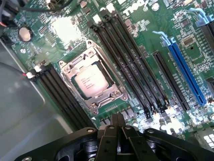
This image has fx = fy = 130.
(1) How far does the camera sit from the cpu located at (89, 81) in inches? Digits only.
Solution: 7.7
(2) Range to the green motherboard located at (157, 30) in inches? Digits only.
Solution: 6.4
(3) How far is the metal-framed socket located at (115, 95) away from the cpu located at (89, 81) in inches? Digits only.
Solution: 1.7
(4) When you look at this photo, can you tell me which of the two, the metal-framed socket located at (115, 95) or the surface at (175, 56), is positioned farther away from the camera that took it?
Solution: metal-framed socket located at (115, 95)
